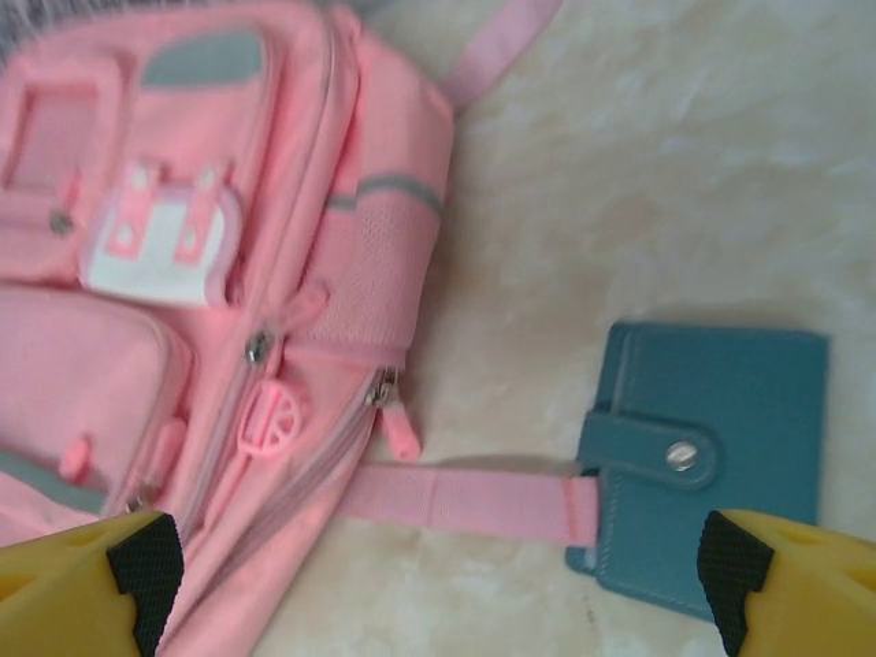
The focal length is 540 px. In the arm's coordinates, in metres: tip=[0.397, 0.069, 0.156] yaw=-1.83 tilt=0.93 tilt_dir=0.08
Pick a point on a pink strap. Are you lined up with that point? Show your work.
Pink strap: pixel (466, 493)
Going straight down, the gripper lands at: (579, 553)
Error right in the image ≈ -0.046 m
Error up in the image ≈ 0.025 m
Image right, in the arm's axes = (cos(yaw), sin(yaw)) = (cos(-1.83), sin(-1.83)) = (-0.256, -0.967)
Image up, in the arm's axes = (-sin(yaw), cos(yaw)) = (0.967, -0.256)
Move = error right × image right + error up × image up = -0.046 × (-0.256, -0.967) + 0.025 × (0.967, -0.256) = (0.036, 0.038) m
New position = tip + move = (0.397, 0.069) + (0.036, 0.038) = (0.433, 0.107) m
Distance to move = √(0.036² + 0.038²) = 0.052 m
Lined up (within 0.02 m)? 0.052 ≥ 0.02, so no
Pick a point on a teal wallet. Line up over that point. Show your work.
Teal wallet: pixel (712, 438)
Going straight down, the gripper lands at: (579, 553)
Error right in the image ≈ 0.053 m
Error up in the image ≈ 0.038 m
Image right, in the arm's axes = (cos(yaw), sin(yaw)) = (cos(-1.83), sin(-1.83)) = (-0.256, -0.967)
Image up, in the arm's axes = (-sin(yaw), cos(yaw)) = (0.967, -0.256)
Move = error right × image right + error up × image up = 0.053 × (-0.256, -0.967) + 0.038 × (0.967, -0.256) = (0.023, -0.061) m
New position = tip + move = (0.397, 0.069) + (0.023, -0.061) = (0.420, 0.008) m
Distance to move = √(0.023² + (-0.061)²) = 0.065 m
Lined up to begin with (within 0.02 m)? 0.065 ≥ 0.02, so no
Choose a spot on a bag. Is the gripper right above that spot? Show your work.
Bag: pixel (178, 275)
Going straight down, the gripper lands at: (579, 553)
Error right in the image ≈ -0.178 m
Error up in the image ≈ 0.133 m
Image right, in the arm's axes = (cos(yaw), sin(yaw)) = (cos(-1.83), sin(-1.83)) = (-0.256, -0.967)
Image up, in the arm's axes = (-sin(yaw), cos(yaw)) = (0.967, -0.256)
Move = error right × image right + error up × image up = -0.178 × (-0.256, -0.967) + 0.133 × (0.967, -0.256) = (0.174, 0.138) m
New position = tip + move = (0.397, 0.069) + (0.174, 0.138) = (0.571, 0.207) m
Distance to move = √(0.174² + 0.138²) = 0.222 m
Lined up (within 0.02 m)? 0.222 ≥ 0.02, so no
